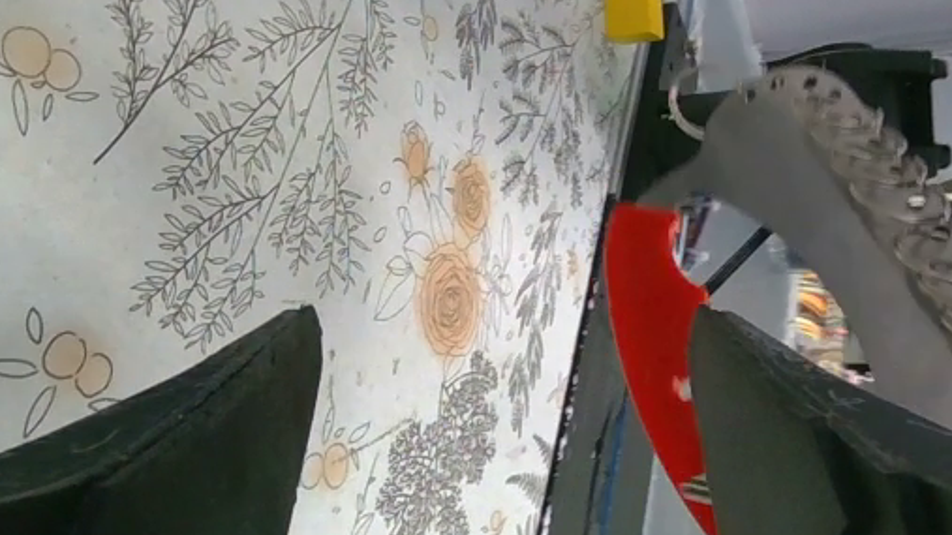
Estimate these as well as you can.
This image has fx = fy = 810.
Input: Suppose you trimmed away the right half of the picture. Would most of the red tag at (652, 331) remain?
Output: no
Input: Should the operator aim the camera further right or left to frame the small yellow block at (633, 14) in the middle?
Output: right
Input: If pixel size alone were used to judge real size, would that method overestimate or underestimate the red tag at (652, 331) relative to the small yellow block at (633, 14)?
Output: overestimate
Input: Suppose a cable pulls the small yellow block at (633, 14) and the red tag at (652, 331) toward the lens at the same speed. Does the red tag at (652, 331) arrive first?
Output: yes
